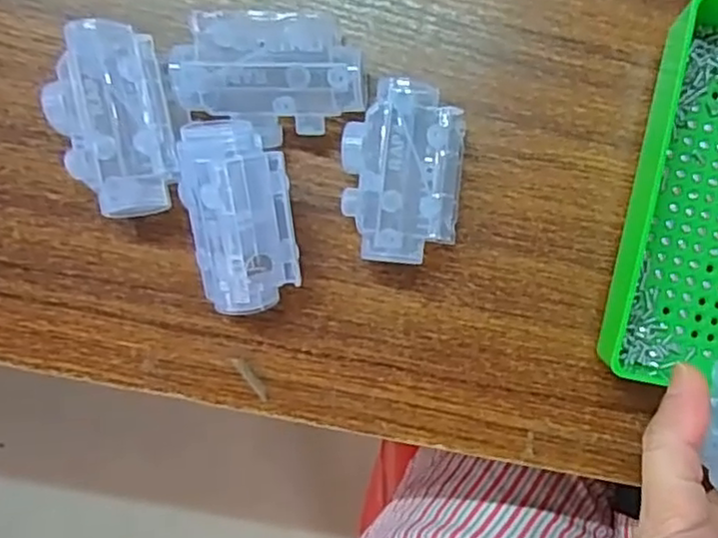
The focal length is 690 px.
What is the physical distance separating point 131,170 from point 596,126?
0.183 metres

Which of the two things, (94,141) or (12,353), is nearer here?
(94,141)

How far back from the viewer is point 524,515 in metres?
0.403

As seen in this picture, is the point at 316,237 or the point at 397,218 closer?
the point at 397,218

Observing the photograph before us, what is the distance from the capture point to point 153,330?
303 millimetres

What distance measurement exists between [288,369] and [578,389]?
12.4cm

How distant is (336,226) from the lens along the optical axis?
29.5 cm

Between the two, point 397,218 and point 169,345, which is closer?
point 397,218

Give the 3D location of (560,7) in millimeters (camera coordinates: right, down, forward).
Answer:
(85, -109, 281)

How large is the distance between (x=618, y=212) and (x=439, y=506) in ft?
0.770

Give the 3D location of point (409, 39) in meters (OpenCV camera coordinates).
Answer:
(0.023, -0.094, 0.288)

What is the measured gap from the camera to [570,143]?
0.929 feet

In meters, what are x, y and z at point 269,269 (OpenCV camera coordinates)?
(-0.031, 0.000, 0.274)

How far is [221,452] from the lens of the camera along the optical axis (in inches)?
48.32

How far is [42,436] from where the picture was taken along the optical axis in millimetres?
1053

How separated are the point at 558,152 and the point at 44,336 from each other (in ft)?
0.729

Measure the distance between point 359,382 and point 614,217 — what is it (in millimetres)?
130

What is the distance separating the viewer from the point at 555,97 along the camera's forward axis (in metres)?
0.283

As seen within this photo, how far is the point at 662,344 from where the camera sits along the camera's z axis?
0.876ft

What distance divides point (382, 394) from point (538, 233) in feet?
0.312

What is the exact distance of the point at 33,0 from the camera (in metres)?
0.302
